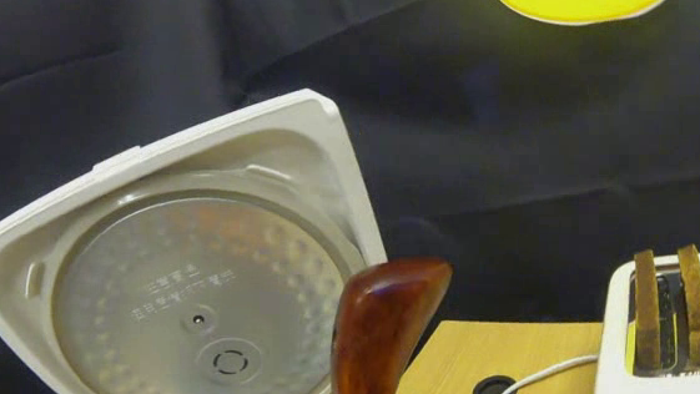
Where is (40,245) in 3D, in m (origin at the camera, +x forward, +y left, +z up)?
(0.145, 0.145, -0.021)

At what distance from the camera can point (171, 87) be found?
816 millimetres

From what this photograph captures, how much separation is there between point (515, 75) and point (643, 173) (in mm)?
276

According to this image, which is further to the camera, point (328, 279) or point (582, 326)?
point (582, 326)

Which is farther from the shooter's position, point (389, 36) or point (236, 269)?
point (389, 36)

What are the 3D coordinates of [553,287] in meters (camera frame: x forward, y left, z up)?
(0.686, -0.393, -0.192)

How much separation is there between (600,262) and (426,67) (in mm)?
500

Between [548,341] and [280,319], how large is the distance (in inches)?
16.92

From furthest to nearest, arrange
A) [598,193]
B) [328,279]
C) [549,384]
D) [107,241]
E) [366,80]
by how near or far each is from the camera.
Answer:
[366,80], [598,193], [549,384], [328,279], [107,241]

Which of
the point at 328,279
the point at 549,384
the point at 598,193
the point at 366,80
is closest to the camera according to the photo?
the point at 328,279

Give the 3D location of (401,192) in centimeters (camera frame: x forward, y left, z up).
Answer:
(75.1, -9.6, 1.0)

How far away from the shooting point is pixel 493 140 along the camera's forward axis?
0.63 m

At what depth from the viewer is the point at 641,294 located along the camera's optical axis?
233 millimetres

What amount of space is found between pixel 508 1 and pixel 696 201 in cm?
47.4

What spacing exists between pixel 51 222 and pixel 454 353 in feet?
1.76

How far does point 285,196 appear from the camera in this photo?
0.650 ft

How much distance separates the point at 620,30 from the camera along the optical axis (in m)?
0.45

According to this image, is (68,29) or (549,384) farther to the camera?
(68,29)

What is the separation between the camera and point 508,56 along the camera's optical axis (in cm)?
56.1

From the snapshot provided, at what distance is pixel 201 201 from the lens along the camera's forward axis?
0.18 m

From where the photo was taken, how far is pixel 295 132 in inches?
7.49

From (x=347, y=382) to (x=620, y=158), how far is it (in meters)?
0.63

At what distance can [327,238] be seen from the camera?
212 millimetres
